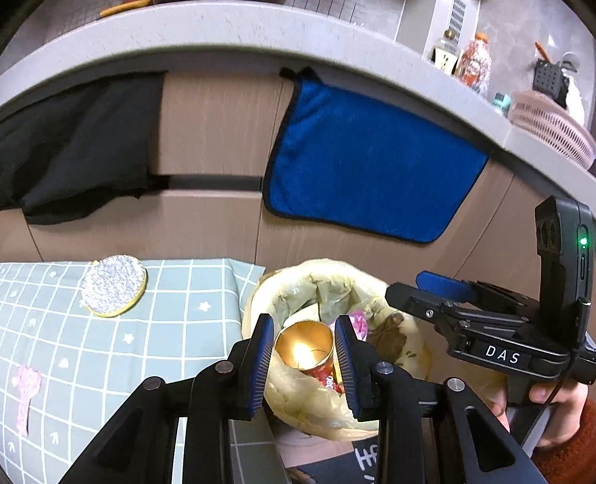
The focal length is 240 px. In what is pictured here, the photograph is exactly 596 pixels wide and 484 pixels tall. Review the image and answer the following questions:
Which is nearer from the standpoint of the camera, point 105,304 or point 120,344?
point 120,344

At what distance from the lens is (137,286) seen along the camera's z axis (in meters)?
0.267

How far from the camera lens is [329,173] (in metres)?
0.308

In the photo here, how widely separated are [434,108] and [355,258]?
0.949 feet

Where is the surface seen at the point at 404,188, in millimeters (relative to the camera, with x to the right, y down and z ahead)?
(164, -85, 345)

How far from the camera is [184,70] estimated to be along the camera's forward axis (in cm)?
19.6

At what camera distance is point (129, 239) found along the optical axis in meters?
0.301

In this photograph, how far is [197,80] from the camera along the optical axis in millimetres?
207

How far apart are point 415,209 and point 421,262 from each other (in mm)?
159

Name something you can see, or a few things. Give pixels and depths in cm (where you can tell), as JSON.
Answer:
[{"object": "glittery round coaster", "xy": [114, 285], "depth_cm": 25.5}, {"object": "yellowish bag", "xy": [302, 405], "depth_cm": 19.3}, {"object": "dark cloth", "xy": [65, 156]}, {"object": "pale green checked cloth", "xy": [65, 346]}, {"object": "pink basket", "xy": [551, 125]}, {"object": "blue towel", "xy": [373, 168], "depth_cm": 31.5}]

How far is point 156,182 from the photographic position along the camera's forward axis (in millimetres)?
272

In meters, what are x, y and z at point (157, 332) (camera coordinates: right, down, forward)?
(-0.168, 0.105, 0.240)

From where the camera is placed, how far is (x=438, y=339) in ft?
1.571

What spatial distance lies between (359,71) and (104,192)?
13.55 inches

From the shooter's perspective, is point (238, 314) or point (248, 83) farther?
point (238, 314)

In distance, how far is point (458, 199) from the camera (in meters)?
0.383

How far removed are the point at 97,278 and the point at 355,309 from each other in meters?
0.394

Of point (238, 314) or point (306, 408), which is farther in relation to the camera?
point (238, 314)
